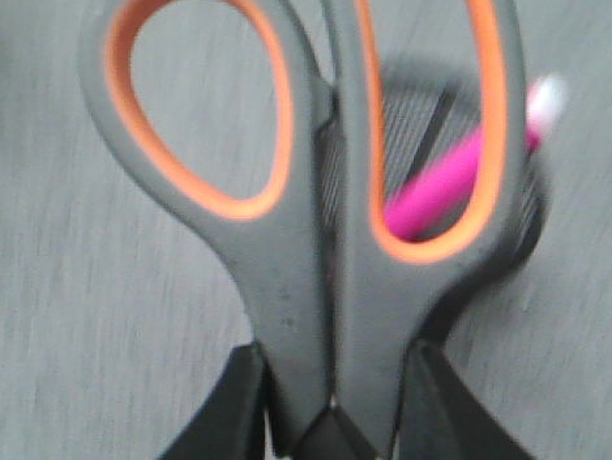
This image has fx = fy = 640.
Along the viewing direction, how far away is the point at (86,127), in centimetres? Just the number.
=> 33.5
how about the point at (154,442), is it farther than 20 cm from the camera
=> Yes
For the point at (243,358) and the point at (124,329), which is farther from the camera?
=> point at (124,329)
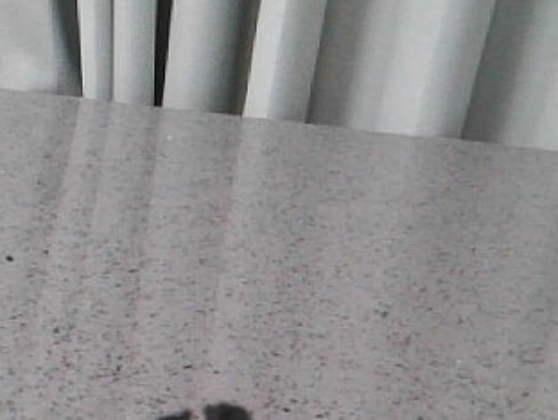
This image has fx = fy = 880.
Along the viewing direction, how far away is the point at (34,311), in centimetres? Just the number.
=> 31.9
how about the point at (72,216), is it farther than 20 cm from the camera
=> Yes
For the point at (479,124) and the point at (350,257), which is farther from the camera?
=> point at (479,124)
